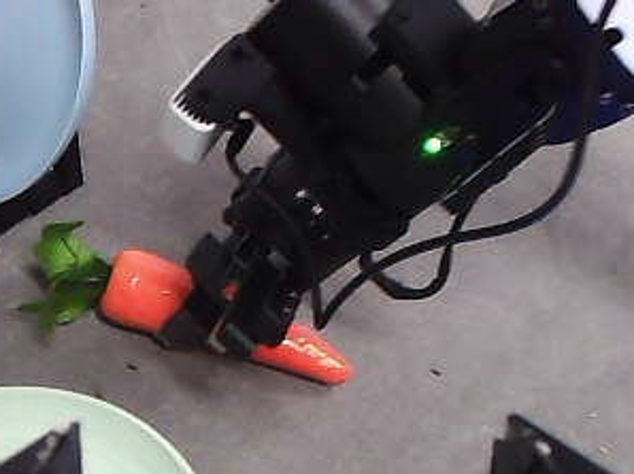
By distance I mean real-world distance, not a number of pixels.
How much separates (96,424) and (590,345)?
0.29 metres

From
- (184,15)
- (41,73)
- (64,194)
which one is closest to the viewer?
(41,73)

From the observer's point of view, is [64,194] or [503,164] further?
[64,194]

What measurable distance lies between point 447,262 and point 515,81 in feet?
0.68

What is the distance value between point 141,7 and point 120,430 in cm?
41.0

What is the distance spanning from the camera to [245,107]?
397mm

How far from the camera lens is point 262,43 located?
381mm

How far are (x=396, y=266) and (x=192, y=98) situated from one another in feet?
0.77

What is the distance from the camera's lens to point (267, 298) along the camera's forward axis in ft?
1.54

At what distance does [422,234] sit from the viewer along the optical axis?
610mm

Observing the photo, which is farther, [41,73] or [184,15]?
[184,15]

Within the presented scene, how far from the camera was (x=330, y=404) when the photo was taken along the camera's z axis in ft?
1.71

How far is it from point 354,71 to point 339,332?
22.0 centimetres

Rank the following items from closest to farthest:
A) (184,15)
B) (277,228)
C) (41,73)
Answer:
(277,228)
(41,73)
(184,15)

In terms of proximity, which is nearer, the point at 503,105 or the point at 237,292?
the point at 503,105

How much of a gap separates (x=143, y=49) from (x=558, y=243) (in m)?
0.34

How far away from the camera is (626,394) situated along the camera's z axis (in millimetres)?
545

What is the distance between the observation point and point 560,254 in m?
0.62

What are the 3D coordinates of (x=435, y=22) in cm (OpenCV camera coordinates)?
(4.5, -8.2, 37.1)

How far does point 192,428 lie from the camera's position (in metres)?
0.50

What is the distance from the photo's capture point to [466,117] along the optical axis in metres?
0.38

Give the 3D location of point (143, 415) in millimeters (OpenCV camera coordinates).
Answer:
(-91, 94, 506)

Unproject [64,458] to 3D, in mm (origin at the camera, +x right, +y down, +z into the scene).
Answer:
(-31, 27, 118)
